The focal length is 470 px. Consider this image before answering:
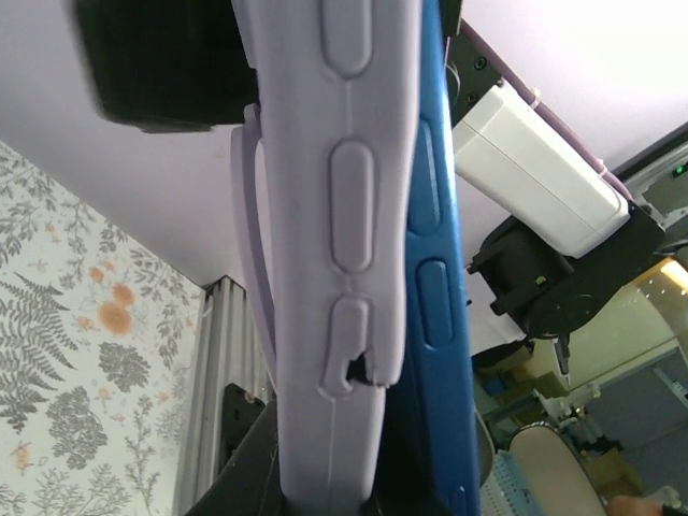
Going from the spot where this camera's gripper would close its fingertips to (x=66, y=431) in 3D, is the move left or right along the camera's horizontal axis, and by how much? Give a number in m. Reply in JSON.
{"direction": "left", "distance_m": 0.232}

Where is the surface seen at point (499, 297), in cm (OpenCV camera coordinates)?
(12.8, 3.3, 39.6)

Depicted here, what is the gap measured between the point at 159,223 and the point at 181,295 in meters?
0.11

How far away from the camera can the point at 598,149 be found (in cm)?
72.1

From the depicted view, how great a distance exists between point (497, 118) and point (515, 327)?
19.7cm

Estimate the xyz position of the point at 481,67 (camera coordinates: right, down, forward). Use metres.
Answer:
(0.066, -0.092, 0.229)

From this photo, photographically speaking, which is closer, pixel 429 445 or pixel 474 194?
pixel 429 445

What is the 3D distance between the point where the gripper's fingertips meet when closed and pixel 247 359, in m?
0.59

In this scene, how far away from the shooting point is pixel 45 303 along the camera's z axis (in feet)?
1.42

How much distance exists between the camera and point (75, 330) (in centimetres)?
44.5

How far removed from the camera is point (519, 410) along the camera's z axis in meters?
3.20

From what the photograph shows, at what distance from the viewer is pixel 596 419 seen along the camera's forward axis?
3.27m

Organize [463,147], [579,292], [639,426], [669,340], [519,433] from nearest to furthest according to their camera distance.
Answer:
[463,147] → [579,292] → [519,433] → [639,426] → [669,340]

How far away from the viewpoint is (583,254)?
353mm

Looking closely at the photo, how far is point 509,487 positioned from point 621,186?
4.387 feet

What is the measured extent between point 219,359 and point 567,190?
0.46m

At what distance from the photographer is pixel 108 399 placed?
433 millimetres

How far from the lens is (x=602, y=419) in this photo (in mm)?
3257

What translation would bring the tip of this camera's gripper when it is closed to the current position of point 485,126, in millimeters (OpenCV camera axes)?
(80, -105, 158)

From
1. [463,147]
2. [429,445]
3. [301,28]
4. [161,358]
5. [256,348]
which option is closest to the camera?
[301,28]

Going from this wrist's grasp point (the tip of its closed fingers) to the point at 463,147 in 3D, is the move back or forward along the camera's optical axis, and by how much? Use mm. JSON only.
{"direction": "forward", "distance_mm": 163}

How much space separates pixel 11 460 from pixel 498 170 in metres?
0.40

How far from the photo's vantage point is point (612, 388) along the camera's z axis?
336.1cm

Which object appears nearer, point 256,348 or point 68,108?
point 68,108

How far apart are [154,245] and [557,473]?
151.4cm

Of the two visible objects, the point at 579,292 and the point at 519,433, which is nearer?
the point at 579,292

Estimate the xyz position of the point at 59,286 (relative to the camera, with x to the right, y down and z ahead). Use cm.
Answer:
(-29.4, 2.9, 45.9)
